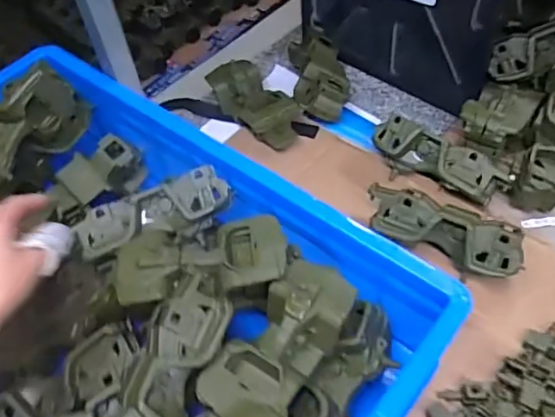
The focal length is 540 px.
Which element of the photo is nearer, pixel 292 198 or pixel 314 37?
pixel 292 198

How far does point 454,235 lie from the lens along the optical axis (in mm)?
628

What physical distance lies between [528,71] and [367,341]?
449 millimetres

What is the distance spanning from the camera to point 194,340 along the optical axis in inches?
18.91

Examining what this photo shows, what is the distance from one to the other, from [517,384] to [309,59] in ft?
1.700

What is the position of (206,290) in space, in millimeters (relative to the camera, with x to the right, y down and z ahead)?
(-73, 85, 558)

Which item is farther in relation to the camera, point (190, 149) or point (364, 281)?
point (190, 149)

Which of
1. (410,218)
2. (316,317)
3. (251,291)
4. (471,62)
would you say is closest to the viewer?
(316,317)

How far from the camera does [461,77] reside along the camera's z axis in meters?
0.778

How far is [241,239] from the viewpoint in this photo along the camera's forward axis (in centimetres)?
55.0

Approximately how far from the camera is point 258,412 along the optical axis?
406mm

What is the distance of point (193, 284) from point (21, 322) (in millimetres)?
194

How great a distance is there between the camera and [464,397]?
558mm

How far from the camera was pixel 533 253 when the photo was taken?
0.642 metres

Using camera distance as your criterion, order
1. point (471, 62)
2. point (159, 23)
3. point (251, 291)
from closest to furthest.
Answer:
point (251, 291)
point (471, 62)
point (159, 23)

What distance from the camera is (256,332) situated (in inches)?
22.25

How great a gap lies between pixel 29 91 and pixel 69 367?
319mm

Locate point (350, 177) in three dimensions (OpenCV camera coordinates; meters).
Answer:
(0.106, -0.046, 0.792)

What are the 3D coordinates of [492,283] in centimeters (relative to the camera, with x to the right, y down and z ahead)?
(25.6, 8.9, 64.4)

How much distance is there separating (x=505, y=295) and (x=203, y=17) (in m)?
1.531

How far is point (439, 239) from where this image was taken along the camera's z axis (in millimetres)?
647

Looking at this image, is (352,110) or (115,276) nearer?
(115,276)

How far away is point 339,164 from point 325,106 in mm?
87
